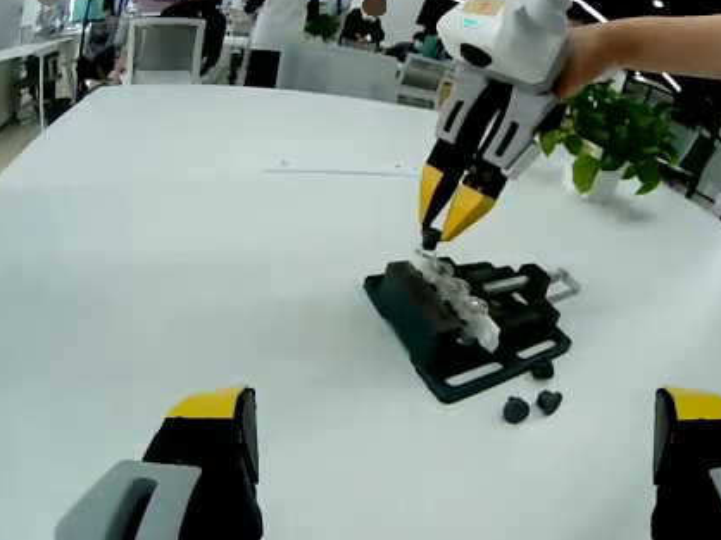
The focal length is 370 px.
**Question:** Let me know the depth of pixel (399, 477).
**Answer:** Approximately 18.7cm.

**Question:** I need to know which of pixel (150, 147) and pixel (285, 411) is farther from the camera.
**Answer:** Pixel (150, 147).

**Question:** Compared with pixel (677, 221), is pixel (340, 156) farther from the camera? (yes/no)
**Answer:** No.

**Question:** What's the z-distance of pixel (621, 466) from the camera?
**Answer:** Approximately 18.8cm.

